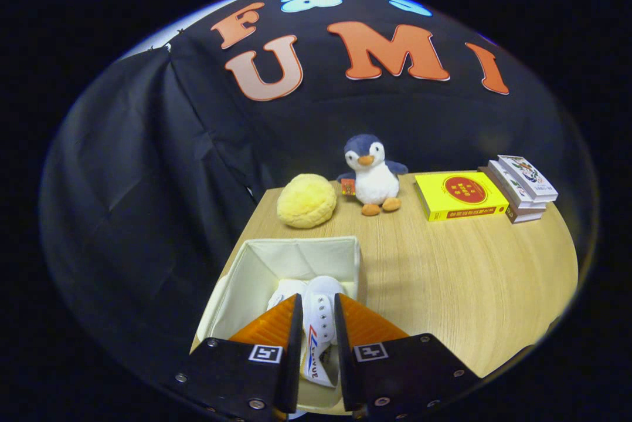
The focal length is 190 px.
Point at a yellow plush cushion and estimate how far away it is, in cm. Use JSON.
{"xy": [306, 200], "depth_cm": 45.1}
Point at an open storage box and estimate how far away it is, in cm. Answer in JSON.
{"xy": [262, 266], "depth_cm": 32.0}
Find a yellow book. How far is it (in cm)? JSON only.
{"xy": [460, 195], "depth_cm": 40.1}
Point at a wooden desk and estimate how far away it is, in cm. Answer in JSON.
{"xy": [462, 281], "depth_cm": 27.9}
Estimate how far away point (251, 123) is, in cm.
67.9
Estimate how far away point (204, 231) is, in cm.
81.4
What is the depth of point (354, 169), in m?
0.454
